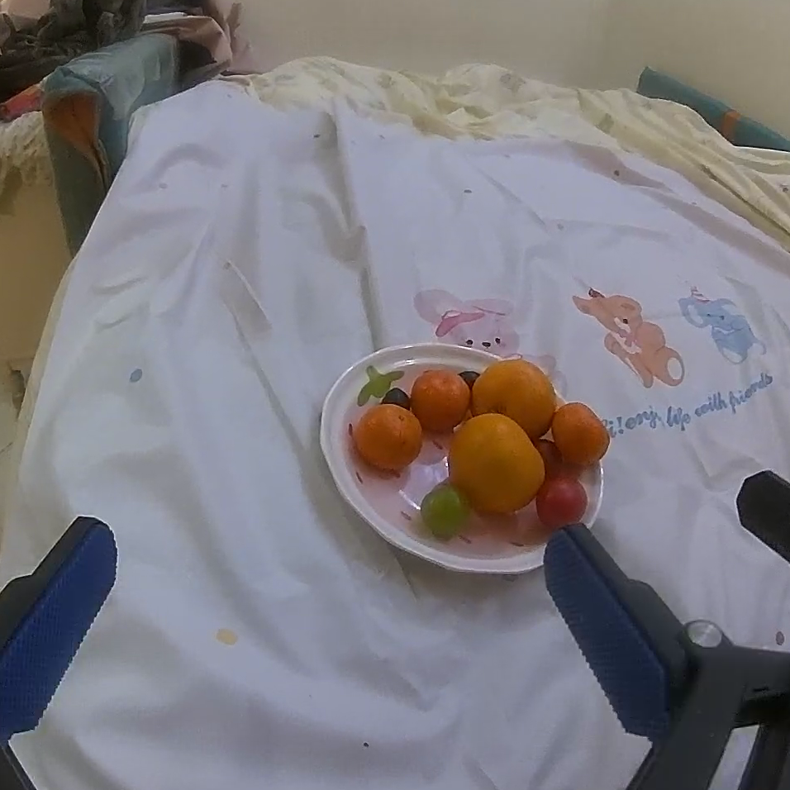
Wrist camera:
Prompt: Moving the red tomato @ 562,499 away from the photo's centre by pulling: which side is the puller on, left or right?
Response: right

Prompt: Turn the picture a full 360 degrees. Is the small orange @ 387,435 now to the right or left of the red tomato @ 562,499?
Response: left

